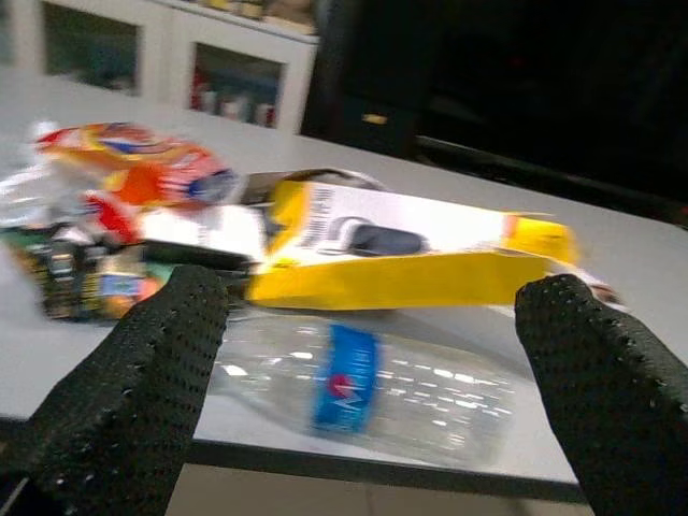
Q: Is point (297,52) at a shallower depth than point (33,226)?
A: no
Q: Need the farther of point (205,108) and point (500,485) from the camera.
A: point (205,108)
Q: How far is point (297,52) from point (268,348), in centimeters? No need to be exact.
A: 98 centimeters
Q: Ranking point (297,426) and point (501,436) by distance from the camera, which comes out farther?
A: point (501,436)
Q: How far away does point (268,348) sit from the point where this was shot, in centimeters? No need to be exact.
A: 22 centimeters
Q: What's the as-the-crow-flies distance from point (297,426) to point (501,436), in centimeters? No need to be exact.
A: 11 centimeters
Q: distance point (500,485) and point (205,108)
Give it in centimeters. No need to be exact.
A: 111 centimeters
